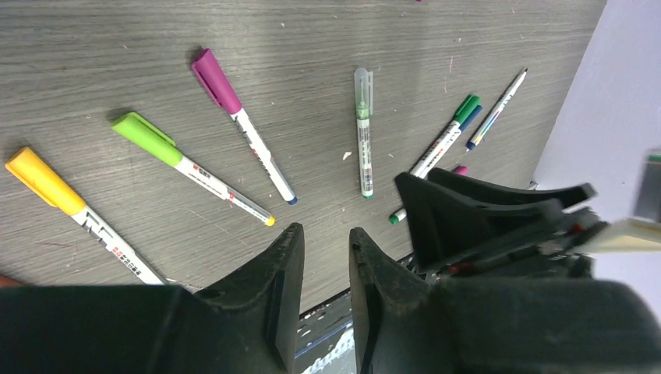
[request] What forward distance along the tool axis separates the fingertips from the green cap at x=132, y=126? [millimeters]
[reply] around 64 millimeters
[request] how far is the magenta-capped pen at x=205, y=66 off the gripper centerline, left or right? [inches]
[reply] left: 3 inches
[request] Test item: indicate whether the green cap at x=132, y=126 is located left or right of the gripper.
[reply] left
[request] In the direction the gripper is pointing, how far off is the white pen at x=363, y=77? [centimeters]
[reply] around 18 centimeters
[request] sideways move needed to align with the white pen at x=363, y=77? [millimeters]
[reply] right: 31 millimeters
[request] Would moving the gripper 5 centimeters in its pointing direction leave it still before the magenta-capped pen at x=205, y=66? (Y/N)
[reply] Y
